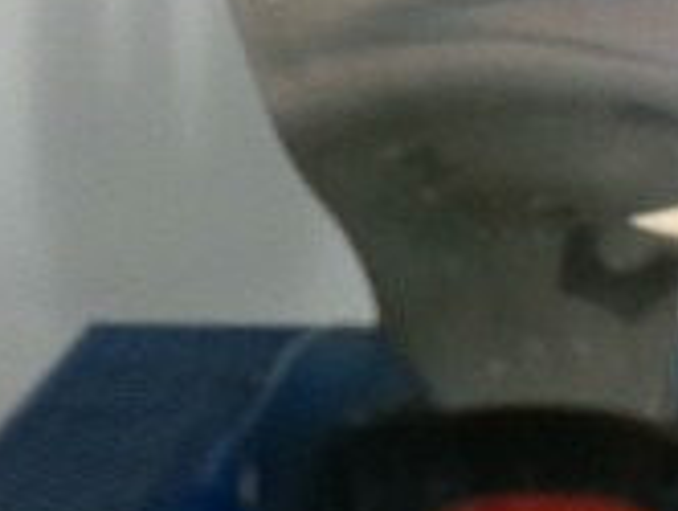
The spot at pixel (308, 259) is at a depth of 16.2 cm.
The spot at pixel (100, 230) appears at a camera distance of 16.2 cm.
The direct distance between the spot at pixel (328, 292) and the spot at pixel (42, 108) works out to 4.5 cm.
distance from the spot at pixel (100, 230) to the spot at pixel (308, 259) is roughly 2.7 cm
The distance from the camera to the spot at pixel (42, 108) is 16.7 cm.
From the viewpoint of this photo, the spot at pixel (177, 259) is 16.2 cm away.
